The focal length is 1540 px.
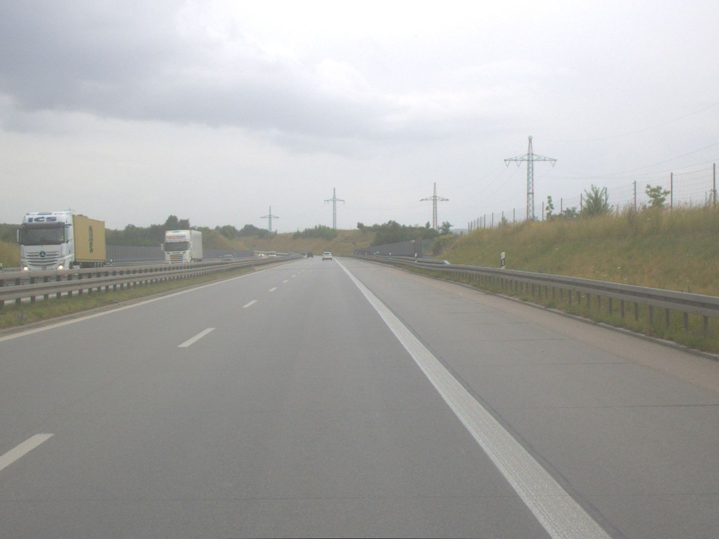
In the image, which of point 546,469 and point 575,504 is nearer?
point 575,504

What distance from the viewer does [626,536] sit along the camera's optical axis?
819 cm

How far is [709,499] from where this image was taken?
30.9ft

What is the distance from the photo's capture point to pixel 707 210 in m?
40.0

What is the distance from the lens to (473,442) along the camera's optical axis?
12.3 meters

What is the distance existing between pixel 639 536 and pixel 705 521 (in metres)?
0.71

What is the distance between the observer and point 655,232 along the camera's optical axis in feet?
148

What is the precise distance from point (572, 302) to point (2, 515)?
3027cm

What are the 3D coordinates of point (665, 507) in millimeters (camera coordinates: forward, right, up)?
(9238, 1829, -1414)

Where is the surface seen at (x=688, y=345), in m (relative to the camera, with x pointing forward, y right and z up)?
(24.31, 5.18, -1.19)

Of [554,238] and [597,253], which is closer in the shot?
[597,253]

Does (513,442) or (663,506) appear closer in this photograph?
(663,506)

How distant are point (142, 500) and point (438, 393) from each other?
288 inches

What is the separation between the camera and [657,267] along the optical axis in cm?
3822

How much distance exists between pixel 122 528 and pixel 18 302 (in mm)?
29994

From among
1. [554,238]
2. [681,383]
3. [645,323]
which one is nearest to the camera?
[681,383]

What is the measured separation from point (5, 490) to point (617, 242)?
41.4 meters

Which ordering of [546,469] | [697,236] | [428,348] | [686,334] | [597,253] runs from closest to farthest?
[546,469] → [428,348] → [686,334] → [697,236] → [597,253]

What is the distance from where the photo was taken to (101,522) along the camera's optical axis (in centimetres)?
866

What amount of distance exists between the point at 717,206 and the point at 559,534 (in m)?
32.1

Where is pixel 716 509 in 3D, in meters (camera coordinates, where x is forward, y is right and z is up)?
(9.15, 2.11, -1.41)

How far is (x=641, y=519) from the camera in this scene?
8.82m

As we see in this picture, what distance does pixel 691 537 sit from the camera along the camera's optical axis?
27.2 ft
